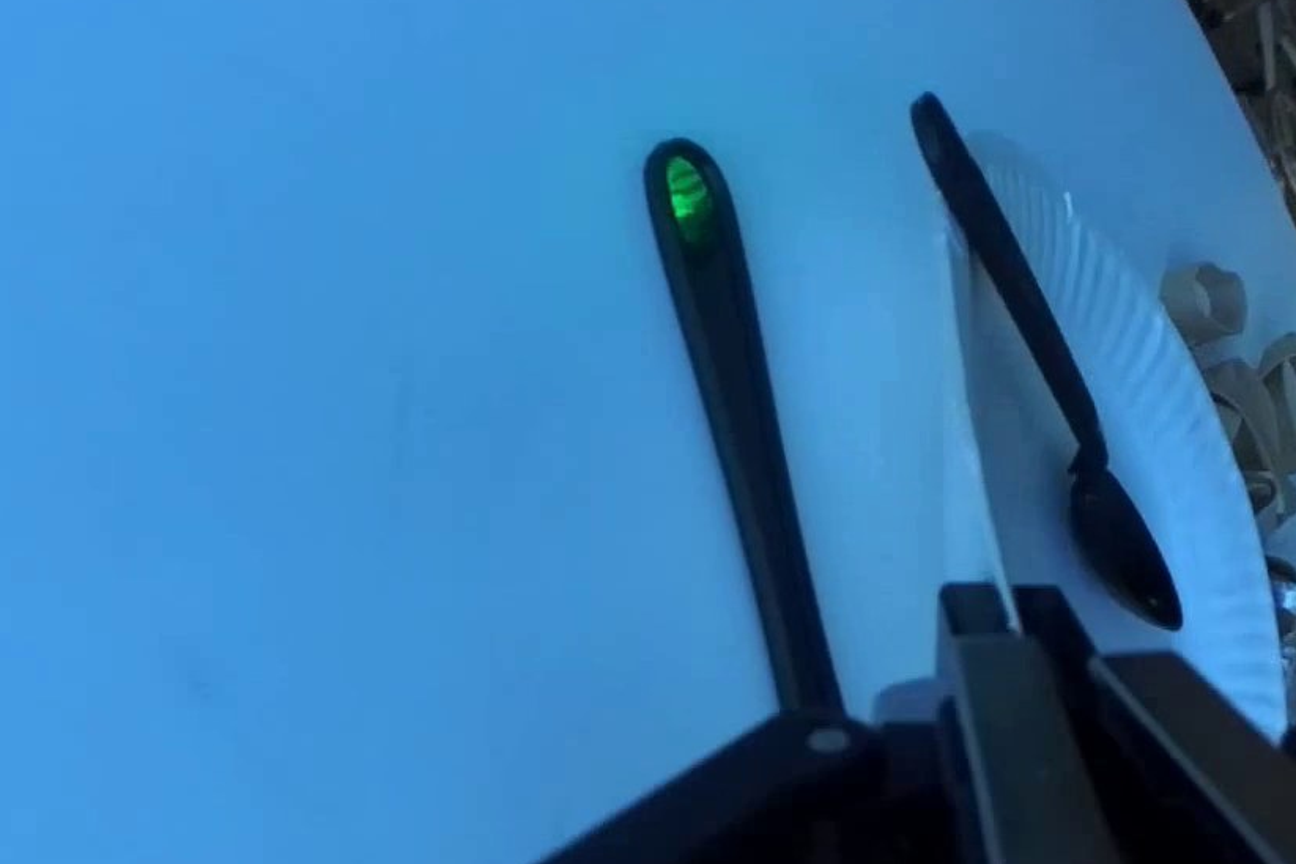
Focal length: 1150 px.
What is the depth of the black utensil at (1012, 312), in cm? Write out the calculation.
True size ≈ 13.2 cm
Edges: (917, 99), (1151, 620)
Apparent size = √((1151 - 917)² + (620 - 99)²) = 571 px
Depth = focal length · true size / apparent size = 1150 · 13.2 / 571 = 26.6 cm
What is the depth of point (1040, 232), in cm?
27.1
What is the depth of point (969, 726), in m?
0.121
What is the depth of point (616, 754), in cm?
16.6
